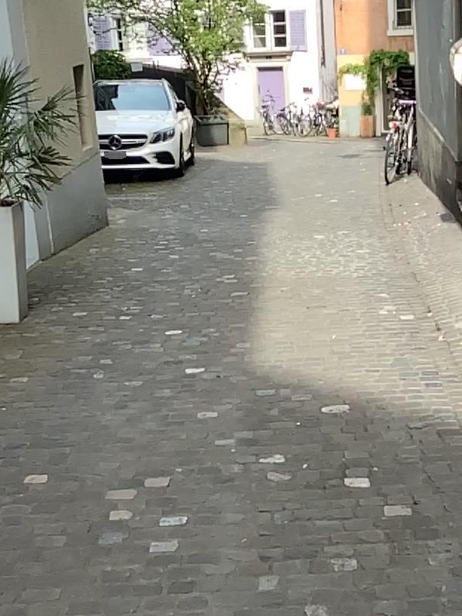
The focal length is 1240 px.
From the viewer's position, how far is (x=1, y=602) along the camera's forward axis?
141 inches

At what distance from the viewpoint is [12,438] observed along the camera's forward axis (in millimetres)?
5056

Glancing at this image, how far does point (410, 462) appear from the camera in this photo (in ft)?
14.9

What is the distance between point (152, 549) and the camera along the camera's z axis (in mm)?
3899

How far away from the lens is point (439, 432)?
4.85m
